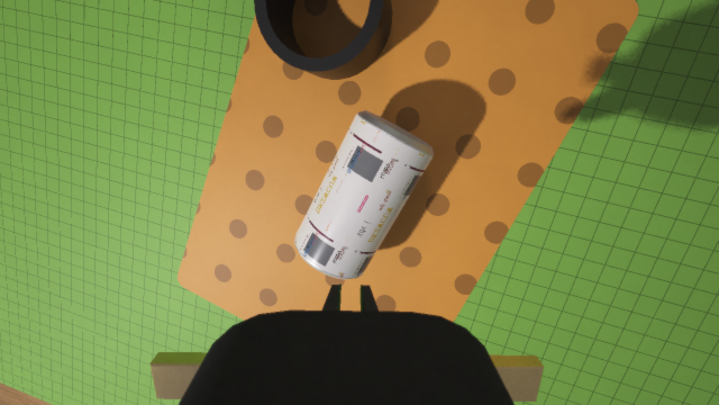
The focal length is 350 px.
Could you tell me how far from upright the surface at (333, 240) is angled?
Approx. 90 deg

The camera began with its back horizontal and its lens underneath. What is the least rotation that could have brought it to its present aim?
Approx. 17 deg

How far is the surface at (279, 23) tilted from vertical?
Approx. 0 deg

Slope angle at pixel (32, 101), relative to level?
Approx. 0 deg

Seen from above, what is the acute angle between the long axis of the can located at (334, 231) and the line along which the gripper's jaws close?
Approx. 63 deg

